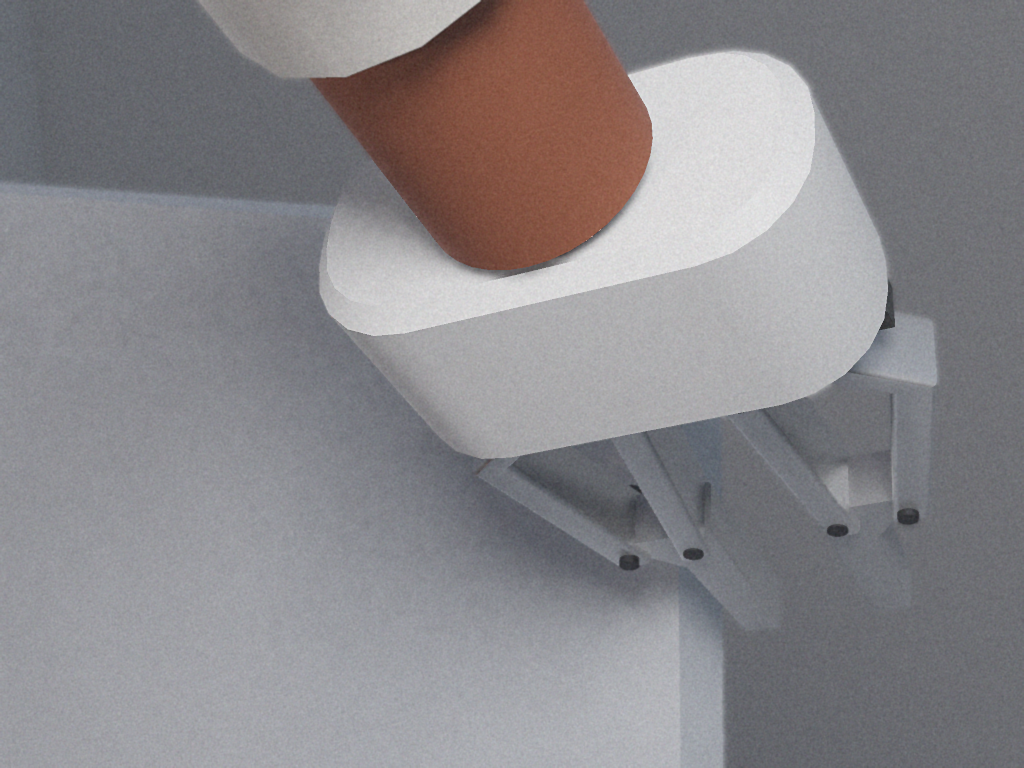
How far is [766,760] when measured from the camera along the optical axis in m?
2.76

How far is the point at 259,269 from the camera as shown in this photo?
51.2 cm

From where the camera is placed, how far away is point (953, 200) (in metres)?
2.39

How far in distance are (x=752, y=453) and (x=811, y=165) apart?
240.9 cm

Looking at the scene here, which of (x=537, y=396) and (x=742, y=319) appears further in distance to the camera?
(x=537, y=396)

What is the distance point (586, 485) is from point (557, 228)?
0.11m

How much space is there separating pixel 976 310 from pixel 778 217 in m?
2.20

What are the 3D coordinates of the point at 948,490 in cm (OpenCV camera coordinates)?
(59.9, 14.6, 247.9)

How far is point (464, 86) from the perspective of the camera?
263 millimetres

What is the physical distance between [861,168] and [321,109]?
103.9 cm

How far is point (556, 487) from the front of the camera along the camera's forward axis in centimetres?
38.0

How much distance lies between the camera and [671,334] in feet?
0.99

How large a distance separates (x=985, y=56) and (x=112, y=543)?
1957 mm

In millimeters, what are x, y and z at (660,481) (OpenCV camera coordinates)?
(30, 20, 368)

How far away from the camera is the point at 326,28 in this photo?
245 mm

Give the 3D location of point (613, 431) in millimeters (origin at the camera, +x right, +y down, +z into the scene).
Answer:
(18, 9, 328)

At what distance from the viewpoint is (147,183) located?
3.43m

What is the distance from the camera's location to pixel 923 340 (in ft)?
1.12
